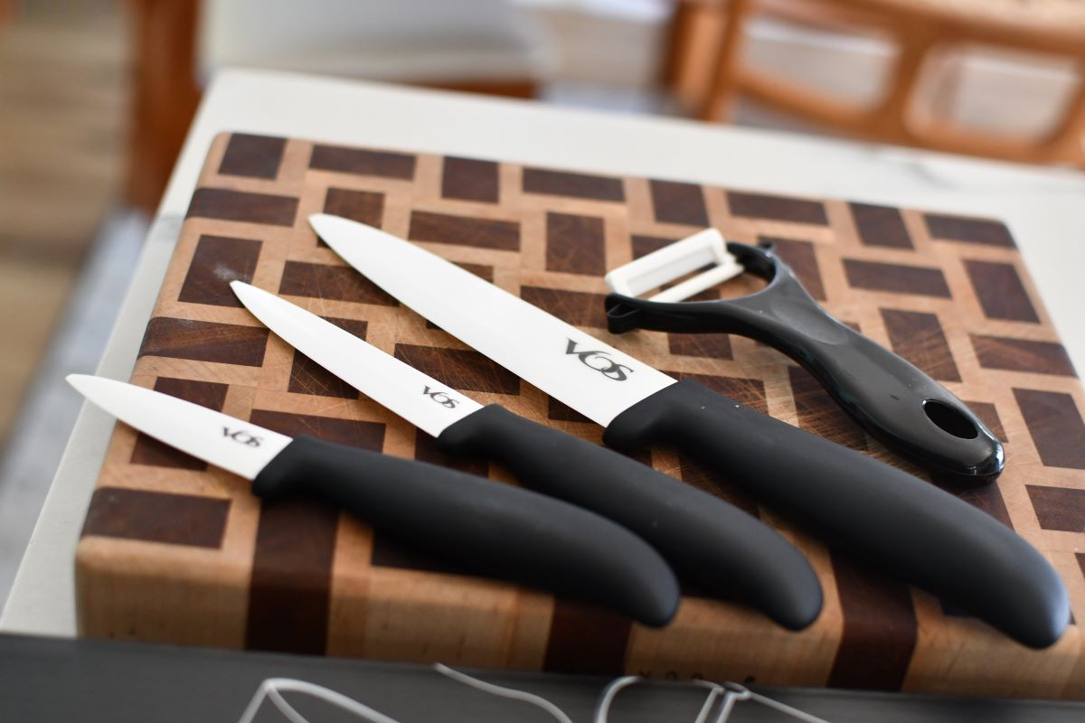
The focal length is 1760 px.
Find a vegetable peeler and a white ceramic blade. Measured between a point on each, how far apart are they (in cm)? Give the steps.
Vegetable peeler: at (810, 346), depth ≈ 54.0 cm
White ceramic blade: at (498, 321), depth ≈ 54.5 cm
Offset in the image plane ≈ 9.6 cm
Depth offset = 54.5 − 54.0 = 0.5 cm
Distance = √(offset in the image plane² + depth offset²) = √(9.6² + 0.5²) = 9.6 cm
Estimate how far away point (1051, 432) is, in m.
0.548
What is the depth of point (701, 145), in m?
0.708
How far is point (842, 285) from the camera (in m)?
0.602
